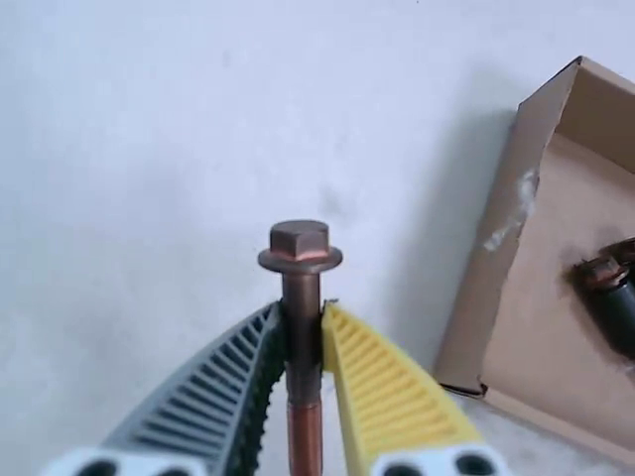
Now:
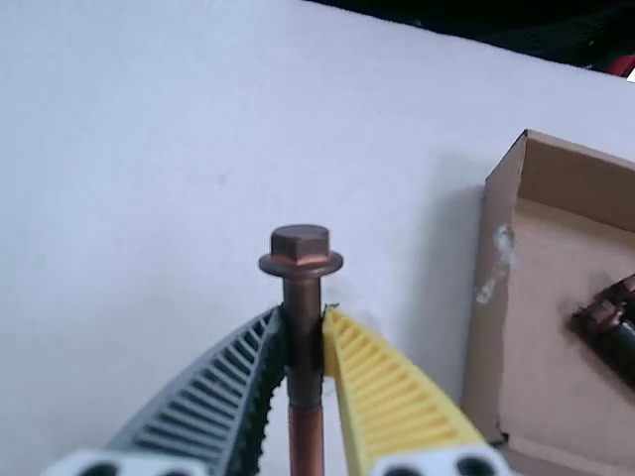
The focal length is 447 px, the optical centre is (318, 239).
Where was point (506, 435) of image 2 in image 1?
[485, 388]
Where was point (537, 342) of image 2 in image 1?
[531, 289]
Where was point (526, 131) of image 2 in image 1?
[580, 58]
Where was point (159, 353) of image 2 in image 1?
[144, 253]
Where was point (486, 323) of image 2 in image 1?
[486, 268]
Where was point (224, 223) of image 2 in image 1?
[224, 118]
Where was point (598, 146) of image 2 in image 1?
out of view
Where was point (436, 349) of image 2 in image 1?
[429, 284]
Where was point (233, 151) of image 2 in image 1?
[241, 29]
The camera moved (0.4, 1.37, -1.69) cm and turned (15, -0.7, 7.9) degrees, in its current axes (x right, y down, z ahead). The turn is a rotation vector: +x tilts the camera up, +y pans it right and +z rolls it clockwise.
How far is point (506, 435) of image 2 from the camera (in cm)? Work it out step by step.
Match in image 1: (485, 388)
Lens distortion: small
Corrected for the turn = (485, 388) rotated by (-15, 0.7, -7.9) degrees = (543, 505)
Disparity in y = 505 − 435 = 70 px
Pixels from centre = 505 − 239 = 266 px
Depth = (focal length × move down − pixels from centre × move ahead) / disparity = (447 × 1.37 − 266 × (-1.69)) / 70 = (612.39 − (-449.54)) / 70 = 1061.93 / 70 = 15.2 cm
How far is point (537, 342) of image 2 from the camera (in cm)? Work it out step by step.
Match in image 1: (531, 289)
Lens distortion: small
Corrected for the turn = (531, 289) rotated by (-15, 0.7, -7.9) degrees = (564, 381)
Disparity in y = 381 − 342 = 39 px
Pixels from centre = 381 − 239 = 142 px
Depth = (focal length × move down − pixels from centre × move ahead) / disparity = (447 × 1.37 − 142 × (-1.69)) / 39 = (612.39 − (-239.98)) / 39 = 852.37 / 39 = 21.9 cm
